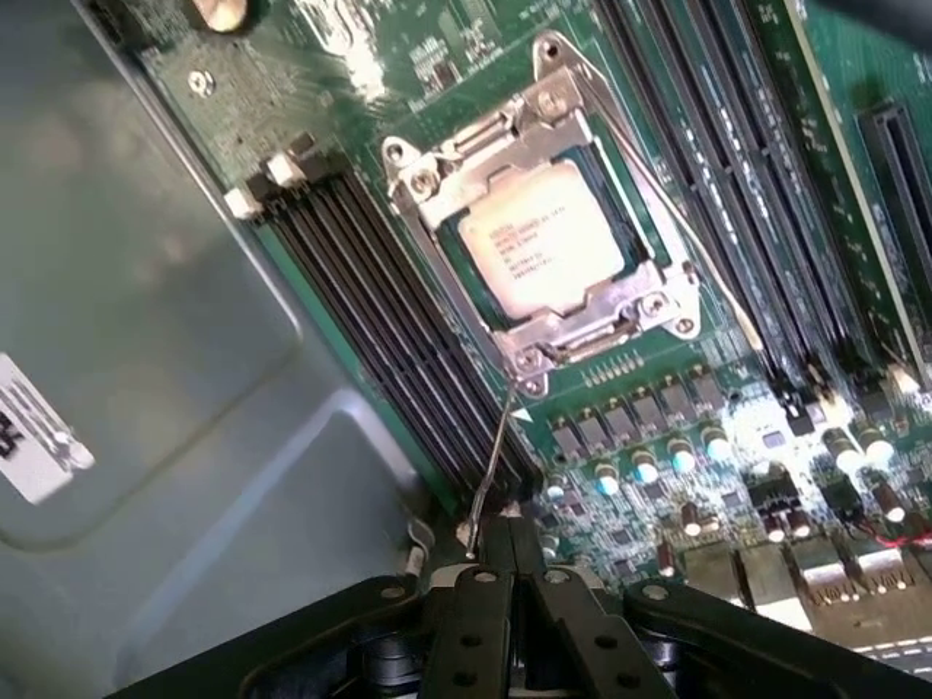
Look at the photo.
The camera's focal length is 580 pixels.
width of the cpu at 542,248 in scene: 4.2 cm
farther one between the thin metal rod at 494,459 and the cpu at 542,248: the thin metal rod
